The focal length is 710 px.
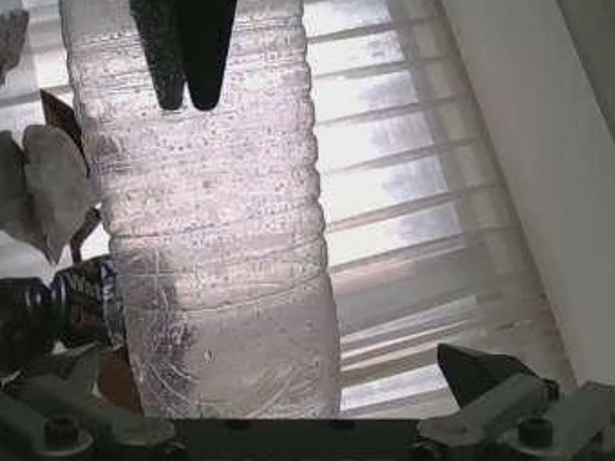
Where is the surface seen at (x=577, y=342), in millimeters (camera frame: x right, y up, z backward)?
(931, -385, -2566)

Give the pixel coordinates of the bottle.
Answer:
[201, 156]

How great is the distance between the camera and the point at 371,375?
2674 mm

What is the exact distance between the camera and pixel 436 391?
2660 millimetres

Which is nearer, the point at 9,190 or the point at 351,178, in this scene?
the point at 9,190

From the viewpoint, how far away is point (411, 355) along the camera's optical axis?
271.8cm

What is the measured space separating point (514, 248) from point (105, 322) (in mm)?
2538

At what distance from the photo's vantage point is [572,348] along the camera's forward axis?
260.6 cm

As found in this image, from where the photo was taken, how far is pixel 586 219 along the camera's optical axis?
2287mm

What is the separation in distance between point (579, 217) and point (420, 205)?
2.230 ft

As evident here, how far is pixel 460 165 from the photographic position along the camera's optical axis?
2.93 meters

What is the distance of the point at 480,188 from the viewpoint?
2917mm

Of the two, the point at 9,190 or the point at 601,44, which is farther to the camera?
the point at 601,44

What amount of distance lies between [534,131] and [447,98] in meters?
0.59

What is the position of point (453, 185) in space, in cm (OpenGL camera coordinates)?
(57.8, 18.5, -290.0)

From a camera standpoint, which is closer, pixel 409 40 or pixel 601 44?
pixel 601 44

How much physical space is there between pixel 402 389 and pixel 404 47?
1396 millimetres

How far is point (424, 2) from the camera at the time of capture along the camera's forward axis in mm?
3066
